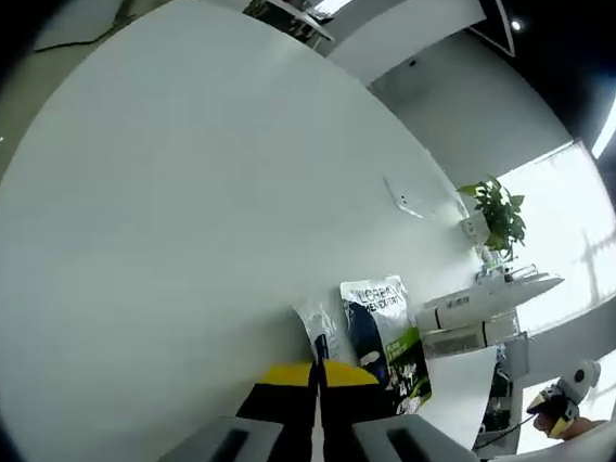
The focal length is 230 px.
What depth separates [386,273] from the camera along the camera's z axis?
240 millimetres

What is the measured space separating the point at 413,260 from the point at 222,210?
0.273m

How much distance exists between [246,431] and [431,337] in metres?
0.230

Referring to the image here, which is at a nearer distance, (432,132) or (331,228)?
(331,228)

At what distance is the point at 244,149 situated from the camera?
18.0cm

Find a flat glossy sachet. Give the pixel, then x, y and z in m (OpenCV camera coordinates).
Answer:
[383,334], at (0.066, 0.090, 0.178)

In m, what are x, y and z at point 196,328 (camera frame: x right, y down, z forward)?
(-0.058, 0.049, 0.101)

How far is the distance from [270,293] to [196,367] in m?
0.065

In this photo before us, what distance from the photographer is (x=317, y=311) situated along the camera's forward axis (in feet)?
0.479

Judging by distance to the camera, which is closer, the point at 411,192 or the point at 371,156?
the point at 371,156

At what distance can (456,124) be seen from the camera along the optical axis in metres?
2.070

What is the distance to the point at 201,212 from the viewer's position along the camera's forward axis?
13.2cm

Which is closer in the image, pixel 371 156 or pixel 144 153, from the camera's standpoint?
pixel 144 153

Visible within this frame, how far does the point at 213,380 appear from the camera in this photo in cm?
9.2

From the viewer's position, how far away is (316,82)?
0.386m

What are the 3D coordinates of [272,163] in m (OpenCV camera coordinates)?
(-0.031, -0.060, 0.195)

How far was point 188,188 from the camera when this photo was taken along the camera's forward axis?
0.132 metres

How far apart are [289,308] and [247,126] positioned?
16.5 cm
